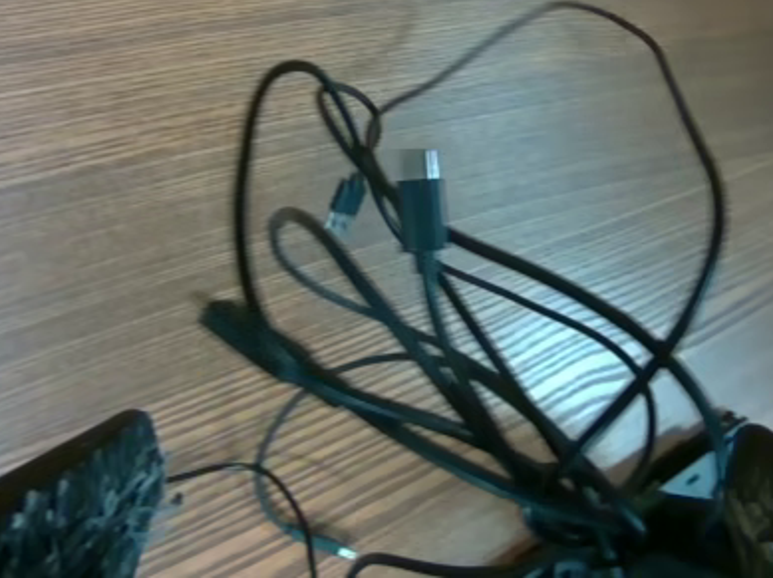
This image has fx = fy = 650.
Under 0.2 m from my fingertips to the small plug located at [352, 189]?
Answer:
no
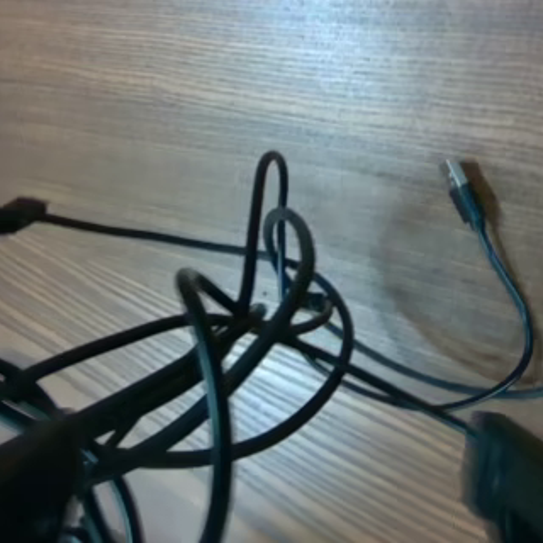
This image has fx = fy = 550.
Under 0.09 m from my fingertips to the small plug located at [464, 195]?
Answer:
no
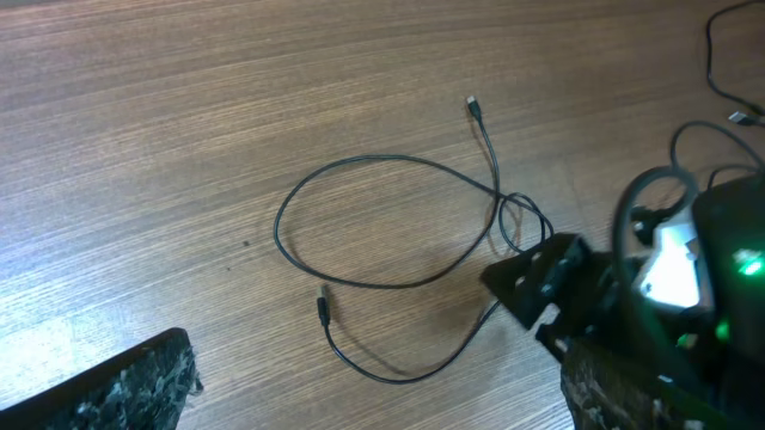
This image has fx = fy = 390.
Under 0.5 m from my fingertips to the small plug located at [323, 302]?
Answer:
yes
